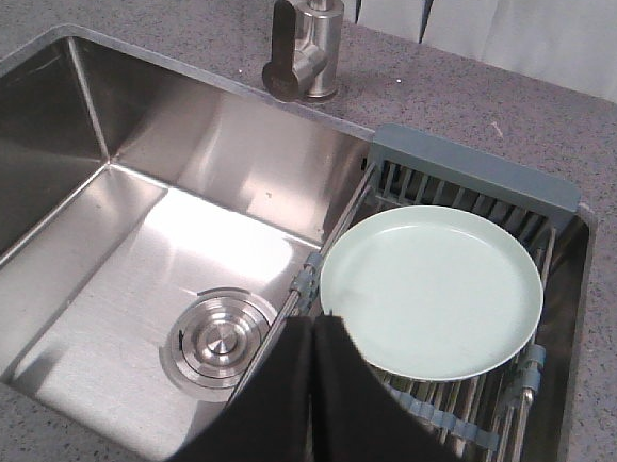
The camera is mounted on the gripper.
1. What's the distance from my viewpoint to the drying rack at (475, 175)? (in centimeters) Format: JSON
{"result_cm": 48.3}
2. the depth at the faucet at (306, 48)? (in centimeters) Format: JSON
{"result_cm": 48.7}
3. what is distance of the steel sink basin at (133, 261) to the camera
(in centimeters) Format: JSON
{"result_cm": 64.5}
4. How far away does the pale mint-green plate at (431, 290) sit from the point where this was shot? (in centimeters) Format: JSON
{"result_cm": 46.0}
5. Estimate depth: the round drain cover at (220, 340). (in centimeters) Format: JSON
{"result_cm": 58.8}
6. How far is the steel sink basin at (133, 261) away from the faucet at (306, 48)? (in centimeters) Format: JSON
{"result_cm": 33.4}
7. From the camera's point of view, is the spot at pixel (11, 424) more than 10 centimetres away? Format: JSON
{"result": true}
